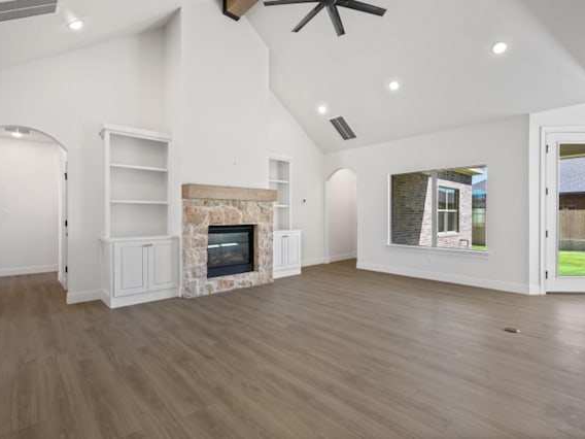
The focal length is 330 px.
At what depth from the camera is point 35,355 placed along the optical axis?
290 cm

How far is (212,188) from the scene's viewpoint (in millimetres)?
5101

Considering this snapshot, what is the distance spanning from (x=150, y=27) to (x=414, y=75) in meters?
4.30

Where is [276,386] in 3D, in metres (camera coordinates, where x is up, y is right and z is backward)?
(-1.20, -0.12, -2.35)

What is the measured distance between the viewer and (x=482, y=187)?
560 centimetres

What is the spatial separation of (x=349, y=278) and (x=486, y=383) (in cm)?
393

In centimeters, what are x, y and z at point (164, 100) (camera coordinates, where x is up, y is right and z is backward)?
(198, -213, -544)

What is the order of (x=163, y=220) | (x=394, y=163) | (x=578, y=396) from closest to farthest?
(x=578, y=396) → (x=163, y=220) → (x=394, y=163)

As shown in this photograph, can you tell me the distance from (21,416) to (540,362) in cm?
378

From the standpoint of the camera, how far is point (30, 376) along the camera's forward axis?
250cm

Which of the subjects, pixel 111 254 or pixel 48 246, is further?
pixel 48 246

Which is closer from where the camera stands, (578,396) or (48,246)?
(578,396)

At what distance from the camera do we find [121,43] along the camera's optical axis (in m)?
5.06

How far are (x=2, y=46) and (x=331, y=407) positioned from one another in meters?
4.73

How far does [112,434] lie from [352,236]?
26.5 feet

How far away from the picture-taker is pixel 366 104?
6.34 m

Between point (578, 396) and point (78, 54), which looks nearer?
point (578, 396)

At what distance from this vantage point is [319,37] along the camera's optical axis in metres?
5.54

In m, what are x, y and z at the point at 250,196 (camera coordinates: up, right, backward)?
(0.39, -0.71, -5.58)

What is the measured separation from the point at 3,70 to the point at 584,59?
7.39m

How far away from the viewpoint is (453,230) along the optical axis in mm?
6106

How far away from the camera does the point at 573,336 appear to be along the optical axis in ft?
10.8

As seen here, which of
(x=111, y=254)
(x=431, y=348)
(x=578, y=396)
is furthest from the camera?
(x=111, y=254)
